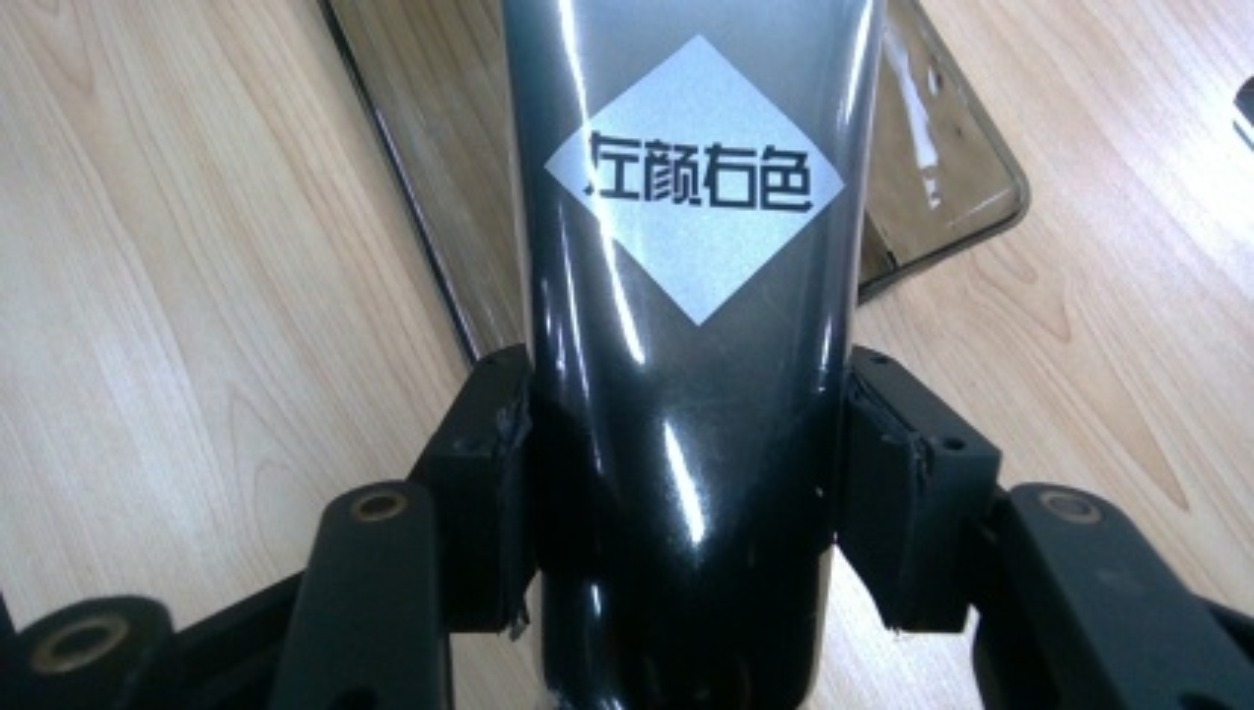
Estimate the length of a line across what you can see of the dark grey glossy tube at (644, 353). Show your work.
Real size ≈ 4.0 cm
Edges: (533, 353), (847, 353)
Size in pixels = 847 − 533 = 314 px
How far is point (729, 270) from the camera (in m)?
0.07
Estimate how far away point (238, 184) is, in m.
0.25
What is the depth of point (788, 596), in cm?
8.1
